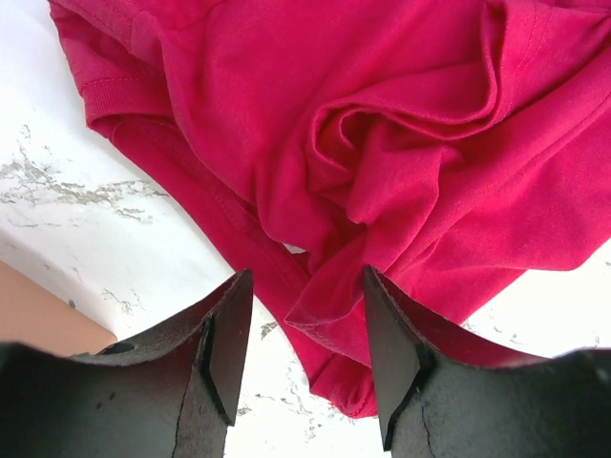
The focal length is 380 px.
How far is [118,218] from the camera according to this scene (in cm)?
19.5

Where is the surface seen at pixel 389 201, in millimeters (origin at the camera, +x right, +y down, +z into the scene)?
(31, -11, 147)

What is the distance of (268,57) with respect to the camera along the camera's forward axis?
15.9 centimetres

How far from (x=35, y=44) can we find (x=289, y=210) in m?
0.139

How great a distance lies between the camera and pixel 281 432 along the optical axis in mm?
239

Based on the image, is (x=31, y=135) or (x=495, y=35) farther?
(x=31, y=135)

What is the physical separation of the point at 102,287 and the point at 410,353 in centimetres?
18.9

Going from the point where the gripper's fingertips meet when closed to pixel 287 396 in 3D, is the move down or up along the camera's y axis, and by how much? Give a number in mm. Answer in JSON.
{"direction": "down", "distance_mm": 84}

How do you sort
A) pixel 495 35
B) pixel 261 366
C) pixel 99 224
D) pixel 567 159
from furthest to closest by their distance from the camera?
pixel 261 366
pixel 99 224
pixel 567 159
pixel 495 35

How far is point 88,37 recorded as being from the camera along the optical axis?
159 mm

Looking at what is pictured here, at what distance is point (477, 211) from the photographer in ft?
0.574

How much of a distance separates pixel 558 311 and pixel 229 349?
0.198 meters

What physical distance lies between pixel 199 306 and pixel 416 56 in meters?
0.136

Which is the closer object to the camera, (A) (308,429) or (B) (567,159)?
(B) (567,159)

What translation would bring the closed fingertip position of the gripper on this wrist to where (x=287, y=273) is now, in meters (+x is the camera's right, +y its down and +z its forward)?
(-0.011, 0.004, 0.051)

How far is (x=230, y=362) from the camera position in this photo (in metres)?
0.107

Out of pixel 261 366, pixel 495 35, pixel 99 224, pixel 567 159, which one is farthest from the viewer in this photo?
pixel 261 366

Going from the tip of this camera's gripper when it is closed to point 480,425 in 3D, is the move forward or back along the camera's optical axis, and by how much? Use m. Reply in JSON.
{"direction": "back", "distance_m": 0.095}

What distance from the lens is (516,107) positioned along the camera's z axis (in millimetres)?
155

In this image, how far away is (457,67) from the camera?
0.510 ft

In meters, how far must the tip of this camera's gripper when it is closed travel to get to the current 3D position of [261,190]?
0.048

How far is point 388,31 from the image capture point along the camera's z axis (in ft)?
0.512

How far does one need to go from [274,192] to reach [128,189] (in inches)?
3.15

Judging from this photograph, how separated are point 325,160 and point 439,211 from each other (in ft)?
0.180

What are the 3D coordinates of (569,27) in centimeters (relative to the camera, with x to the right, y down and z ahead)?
(10.4, -8.2, 14.9)

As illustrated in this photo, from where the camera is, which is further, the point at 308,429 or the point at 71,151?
the point at 308,429

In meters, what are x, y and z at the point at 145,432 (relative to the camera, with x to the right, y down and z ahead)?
(-0.026, 0.032, 0.059)
